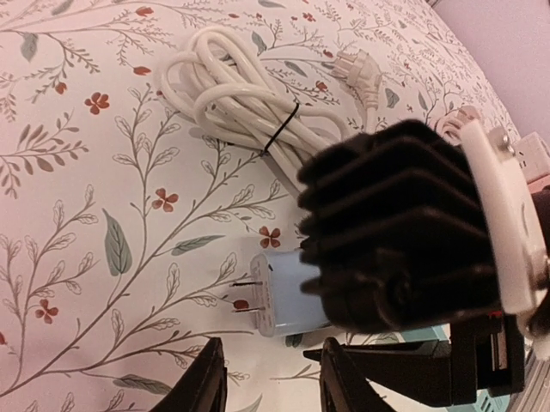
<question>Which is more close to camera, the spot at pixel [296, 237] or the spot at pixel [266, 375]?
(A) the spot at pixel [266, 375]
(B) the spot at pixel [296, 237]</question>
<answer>A</answer>
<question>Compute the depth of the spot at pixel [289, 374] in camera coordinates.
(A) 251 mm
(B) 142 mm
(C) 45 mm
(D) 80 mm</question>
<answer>B</answer>
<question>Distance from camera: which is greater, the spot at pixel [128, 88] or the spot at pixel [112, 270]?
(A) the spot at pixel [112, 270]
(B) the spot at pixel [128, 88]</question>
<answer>B</answer>
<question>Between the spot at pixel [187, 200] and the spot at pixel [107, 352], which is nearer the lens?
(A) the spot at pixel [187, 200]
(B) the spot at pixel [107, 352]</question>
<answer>B</answer>
